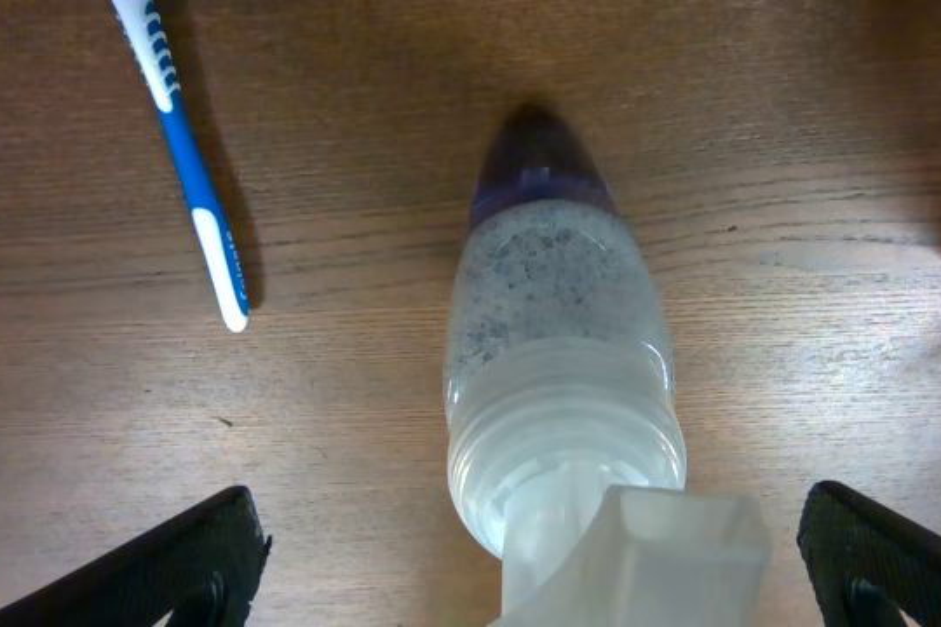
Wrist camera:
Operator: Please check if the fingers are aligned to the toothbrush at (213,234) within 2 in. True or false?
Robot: false
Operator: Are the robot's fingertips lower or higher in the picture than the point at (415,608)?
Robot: higher
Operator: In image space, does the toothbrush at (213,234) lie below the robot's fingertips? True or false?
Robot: false
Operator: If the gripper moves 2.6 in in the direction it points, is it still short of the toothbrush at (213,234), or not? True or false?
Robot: true
